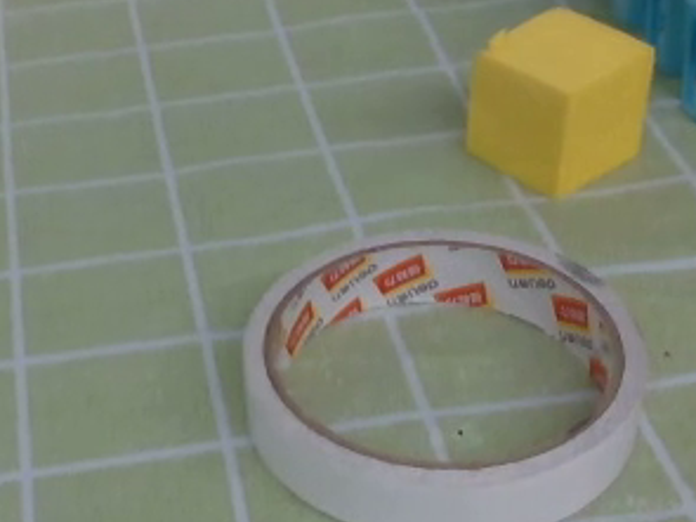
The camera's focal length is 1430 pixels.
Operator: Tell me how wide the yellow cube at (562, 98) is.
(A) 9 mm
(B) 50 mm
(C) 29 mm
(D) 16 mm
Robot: B
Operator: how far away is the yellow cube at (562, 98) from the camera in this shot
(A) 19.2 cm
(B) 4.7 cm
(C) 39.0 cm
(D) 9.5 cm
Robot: C
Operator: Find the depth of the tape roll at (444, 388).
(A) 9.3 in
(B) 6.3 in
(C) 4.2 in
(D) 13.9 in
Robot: D
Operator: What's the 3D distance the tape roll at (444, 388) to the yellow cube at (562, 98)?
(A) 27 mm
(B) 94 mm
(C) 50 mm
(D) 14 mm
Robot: B
